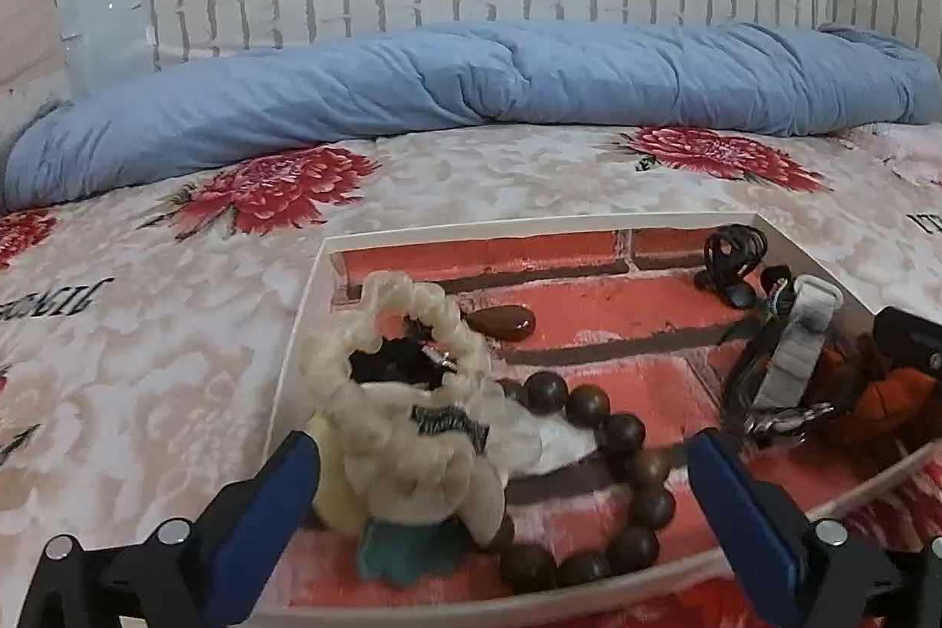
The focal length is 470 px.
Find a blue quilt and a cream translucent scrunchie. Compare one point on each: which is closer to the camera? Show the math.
Blue quilt: pixel (743, 78), depth ≈ 63.3 cm
Cream translucent scrunchie: pixel (402, 475), depth ≈ 12.6 cm
Compare the depths: 12.6 < 63.3
Answer: cream translucent scrunchie
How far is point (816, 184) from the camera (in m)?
0.48
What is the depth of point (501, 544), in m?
0.14
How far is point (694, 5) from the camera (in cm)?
93.1
